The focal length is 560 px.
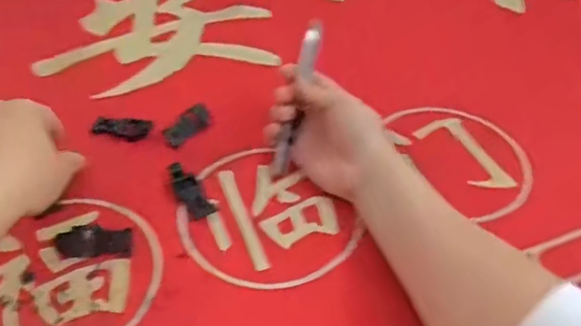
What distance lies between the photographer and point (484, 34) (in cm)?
64.5

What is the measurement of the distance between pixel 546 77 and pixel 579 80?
1.33 inches

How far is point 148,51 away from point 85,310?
0.969 feet

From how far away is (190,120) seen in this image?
492mm

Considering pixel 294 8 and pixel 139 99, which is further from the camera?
pixel 294 8

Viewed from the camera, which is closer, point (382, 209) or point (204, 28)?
point (382, 209)

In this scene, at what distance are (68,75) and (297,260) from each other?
30.5 centimetres

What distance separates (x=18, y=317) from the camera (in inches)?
14.12

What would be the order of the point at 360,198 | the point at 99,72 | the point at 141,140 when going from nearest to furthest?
1. the point at 360,198
2. the point at 141,140
3. the point at 99,72

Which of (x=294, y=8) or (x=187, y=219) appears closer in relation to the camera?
(x=187, y=219)

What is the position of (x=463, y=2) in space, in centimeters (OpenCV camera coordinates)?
(20.4, -19.0, 66.1)

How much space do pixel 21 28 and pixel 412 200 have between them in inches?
17.62

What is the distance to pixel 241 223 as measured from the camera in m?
0.419

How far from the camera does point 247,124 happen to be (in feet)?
1.588

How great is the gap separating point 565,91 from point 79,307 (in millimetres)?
519

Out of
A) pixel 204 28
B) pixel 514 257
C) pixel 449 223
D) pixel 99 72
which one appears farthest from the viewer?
pixel 204 28

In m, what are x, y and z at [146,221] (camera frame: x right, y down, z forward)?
(-0.106, 0.043, 0.412)

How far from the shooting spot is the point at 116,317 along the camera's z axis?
360 mm

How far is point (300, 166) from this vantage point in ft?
1.474

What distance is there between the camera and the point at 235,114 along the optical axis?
49.4 centimetres

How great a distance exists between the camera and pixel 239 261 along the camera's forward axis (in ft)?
1.299

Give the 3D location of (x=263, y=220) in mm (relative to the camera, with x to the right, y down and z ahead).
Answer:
(-21, 43, 422)

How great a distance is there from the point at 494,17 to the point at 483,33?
2.1cm
